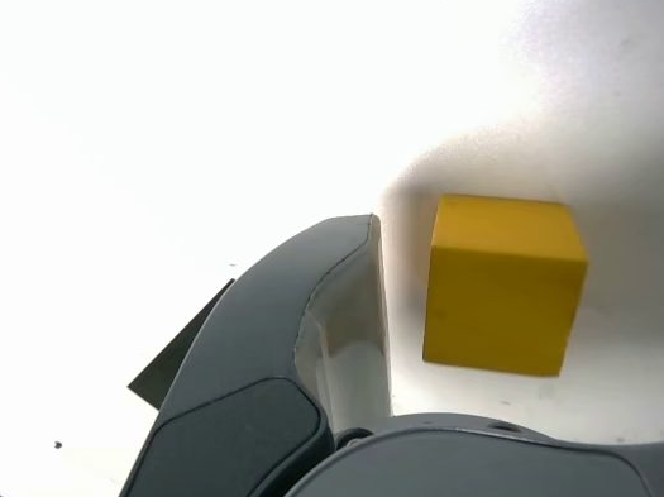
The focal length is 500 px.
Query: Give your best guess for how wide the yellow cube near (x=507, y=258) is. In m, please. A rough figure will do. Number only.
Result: 0.04
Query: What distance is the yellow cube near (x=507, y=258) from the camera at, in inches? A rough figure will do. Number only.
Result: 5
